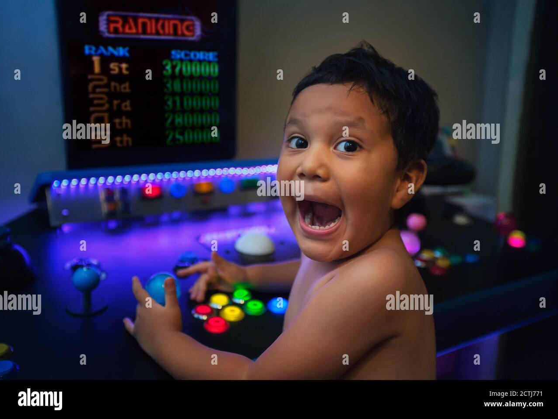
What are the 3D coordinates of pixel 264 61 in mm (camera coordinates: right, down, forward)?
(-46, -474, 1464)

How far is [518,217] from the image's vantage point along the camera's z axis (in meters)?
1.80

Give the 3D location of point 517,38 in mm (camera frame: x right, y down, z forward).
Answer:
(883, -634, 1693)

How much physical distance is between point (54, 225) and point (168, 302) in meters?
0.62

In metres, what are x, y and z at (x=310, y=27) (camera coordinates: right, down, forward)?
(0.09, -0.54, 1.36)

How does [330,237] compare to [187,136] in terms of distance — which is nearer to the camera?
[330,237]

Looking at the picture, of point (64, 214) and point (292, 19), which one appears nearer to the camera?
point (64, 214)

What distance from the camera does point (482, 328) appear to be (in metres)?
0.87

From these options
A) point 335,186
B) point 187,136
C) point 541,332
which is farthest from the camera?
point 187,136

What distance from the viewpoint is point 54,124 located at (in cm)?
130

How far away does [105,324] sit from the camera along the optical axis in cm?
72

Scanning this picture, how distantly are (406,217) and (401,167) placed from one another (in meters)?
0.69

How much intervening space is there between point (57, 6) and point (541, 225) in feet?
5.70

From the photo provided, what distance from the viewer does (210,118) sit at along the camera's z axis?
130 cm

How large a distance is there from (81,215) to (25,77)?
0.41m

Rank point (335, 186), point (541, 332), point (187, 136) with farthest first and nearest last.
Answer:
point (187, 136)
point (541, 332)
point (335, 186)

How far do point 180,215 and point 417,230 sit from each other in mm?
645

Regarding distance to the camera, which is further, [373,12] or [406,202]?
[373,12]

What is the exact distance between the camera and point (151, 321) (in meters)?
0.67

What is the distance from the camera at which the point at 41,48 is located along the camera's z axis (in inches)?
48.5

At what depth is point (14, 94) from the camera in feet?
4.08

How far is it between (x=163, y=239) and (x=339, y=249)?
613 millimetres

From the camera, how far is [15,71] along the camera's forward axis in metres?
1.23
